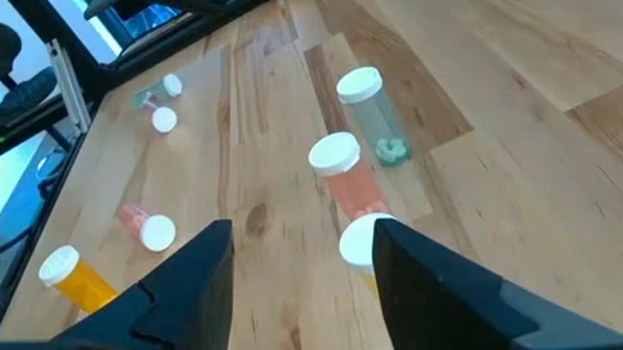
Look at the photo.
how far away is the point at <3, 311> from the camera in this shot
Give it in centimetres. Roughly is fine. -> I'd estimate 40 cm.
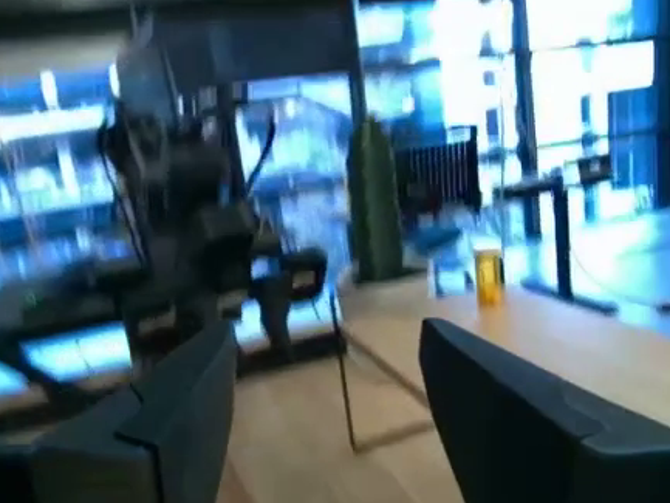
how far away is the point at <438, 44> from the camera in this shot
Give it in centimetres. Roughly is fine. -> I'd estimate 373 cm.
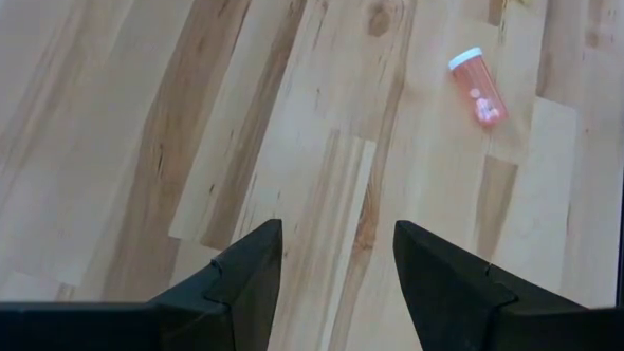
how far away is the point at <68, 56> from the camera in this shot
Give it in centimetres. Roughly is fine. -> I'd estimate 26 cm.
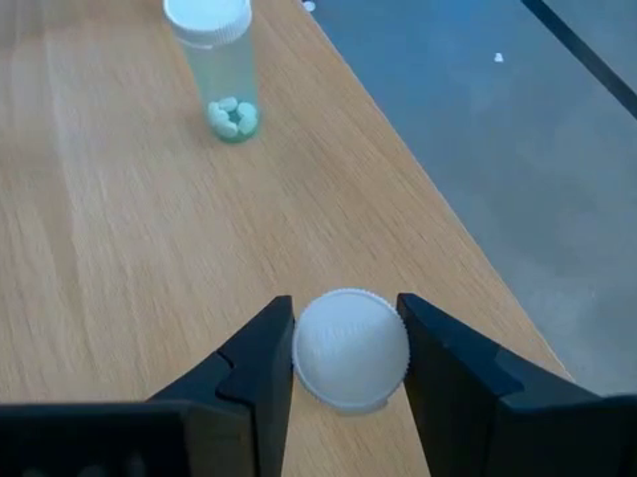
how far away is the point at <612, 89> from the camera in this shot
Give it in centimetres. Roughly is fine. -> I'd estimate 147 cm.
